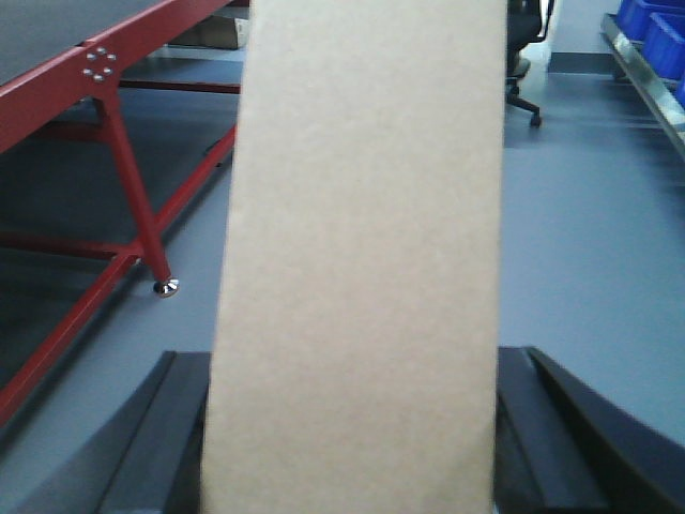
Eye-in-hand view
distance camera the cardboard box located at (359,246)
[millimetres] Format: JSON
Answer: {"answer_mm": 89}
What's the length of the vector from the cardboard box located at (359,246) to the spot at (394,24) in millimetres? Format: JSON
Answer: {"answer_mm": 41}
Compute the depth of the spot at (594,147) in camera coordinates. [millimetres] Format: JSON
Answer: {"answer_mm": 2270}
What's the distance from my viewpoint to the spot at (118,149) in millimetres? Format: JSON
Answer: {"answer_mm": 1358}
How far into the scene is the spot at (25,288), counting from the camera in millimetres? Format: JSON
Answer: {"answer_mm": 1746}
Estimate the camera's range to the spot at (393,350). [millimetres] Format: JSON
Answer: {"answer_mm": 86}
